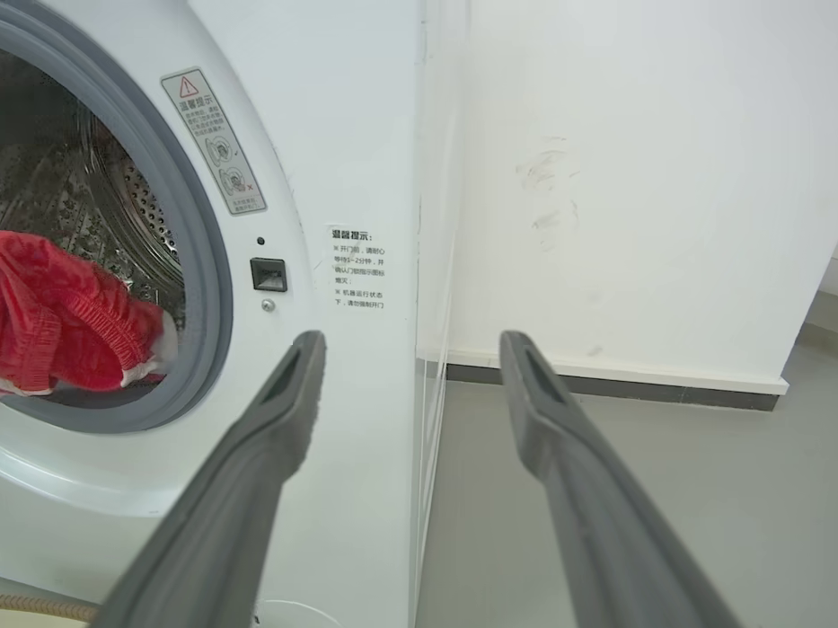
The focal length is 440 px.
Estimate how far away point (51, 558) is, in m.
0.491
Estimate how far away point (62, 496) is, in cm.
42.6
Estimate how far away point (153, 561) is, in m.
0.058
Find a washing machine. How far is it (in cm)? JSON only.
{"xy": [214, 137], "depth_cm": 25.4}
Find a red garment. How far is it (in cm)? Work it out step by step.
Position in the image: (46, 320)
Opposite edges: (44, 238), (49, 392)
Size in pixels = √((49 - 44)² + (392 - 238)²) = 154 px
Physical size ≈ 12.1 cm
Distance from the camera = focal length × physical size / size in pixels = 440 × 12.1 / 154 = 34.6 cm
